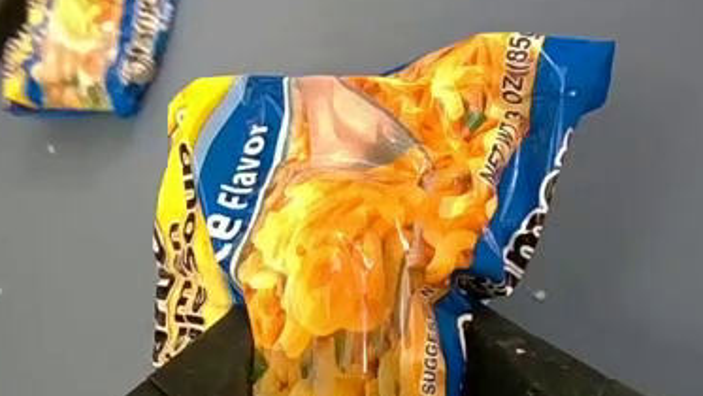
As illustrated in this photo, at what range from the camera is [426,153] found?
0.10 meters

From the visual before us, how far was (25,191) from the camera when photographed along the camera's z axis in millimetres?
301

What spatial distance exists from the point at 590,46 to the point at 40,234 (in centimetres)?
25.8

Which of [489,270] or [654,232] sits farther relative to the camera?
[654,232]

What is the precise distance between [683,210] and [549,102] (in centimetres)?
3.6

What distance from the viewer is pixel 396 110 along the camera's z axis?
0.331 feet

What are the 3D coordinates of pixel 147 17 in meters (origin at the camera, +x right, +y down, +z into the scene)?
(-0.082, -0.073, 0.248)

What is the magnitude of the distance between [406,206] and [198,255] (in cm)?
3.6

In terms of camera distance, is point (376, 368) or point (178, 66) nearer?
point (376, 368)

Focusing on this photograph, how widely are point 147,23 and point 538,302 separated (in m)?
0.19

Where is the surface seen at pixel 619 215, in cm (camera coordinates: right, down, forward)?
(5.1, 0.4, 12.0)

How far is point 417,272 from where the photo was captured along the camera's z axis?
0.292 feet

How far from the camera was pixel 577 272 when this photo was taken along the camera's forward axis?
0.12 m

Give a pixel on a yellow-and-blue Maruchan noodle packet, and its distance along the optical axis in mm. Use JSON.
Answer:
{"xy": [357, 274], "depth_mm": 87}

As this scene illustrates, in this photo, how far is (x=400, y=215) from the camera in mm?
91

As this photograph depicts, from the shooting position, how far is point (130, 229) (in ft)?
0.75

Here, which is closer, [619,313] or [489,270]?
[489,270]

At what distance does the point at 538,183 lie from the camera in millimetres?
96
